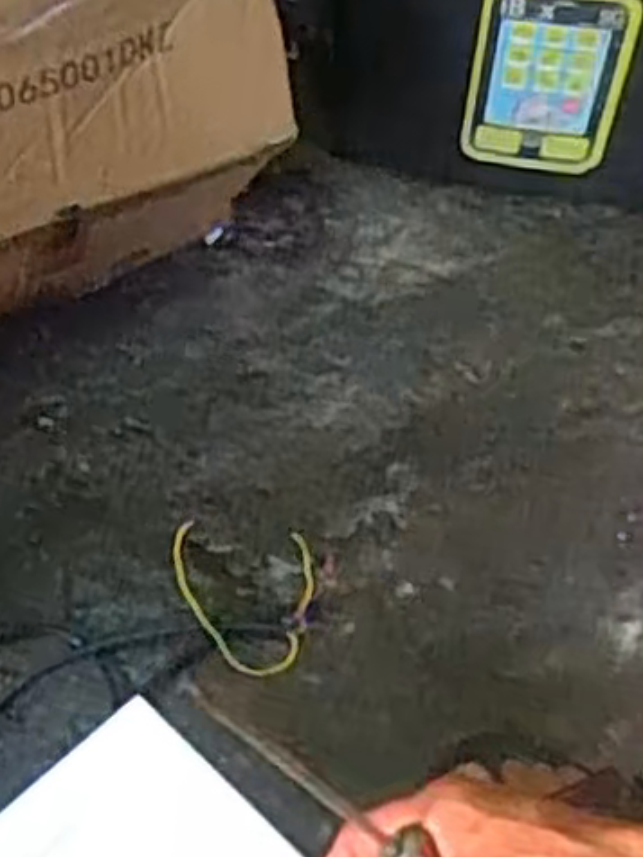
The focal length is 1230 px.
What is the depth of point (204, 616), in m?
0.817
